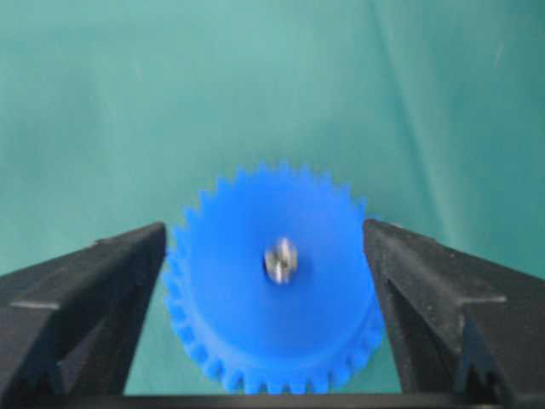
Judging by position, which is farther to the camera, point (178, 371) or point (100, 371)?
point (178, 371)

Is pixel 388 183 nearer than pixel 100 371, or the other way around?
pixel 100 371

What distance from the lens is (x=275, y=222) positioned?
20.3 centimetres

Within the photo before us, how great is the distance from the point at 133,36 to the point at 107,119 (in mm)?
44

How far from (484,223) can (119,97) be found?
0.556ft

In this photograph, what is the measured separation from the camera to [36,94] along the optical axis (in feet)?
0.833

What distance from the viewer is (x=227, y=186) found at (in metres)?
0.210

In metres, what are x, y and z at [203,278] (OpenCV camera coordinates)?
(-0.023, 0.024, 0.198)

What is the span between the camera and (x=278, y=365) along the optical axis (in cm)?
19.2

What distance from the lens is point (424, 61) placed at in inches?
9.99

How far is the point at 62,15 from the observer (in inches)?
10.43

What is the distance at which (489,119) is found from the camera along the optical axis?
0.806 ft

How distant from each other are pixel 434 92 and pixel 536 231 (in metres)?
0.075

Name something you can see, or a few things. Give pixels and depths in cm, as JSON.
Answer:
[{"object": "shaft", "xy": [281, 260], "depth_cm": 19.7}]

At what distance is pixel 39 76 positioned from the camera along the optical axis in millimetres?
256

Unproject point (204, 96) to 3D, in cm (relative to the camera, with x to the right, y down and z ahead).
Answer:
(-2.9, -5.2, 25.0)

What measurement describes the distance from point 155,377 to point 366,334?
0.302 feet
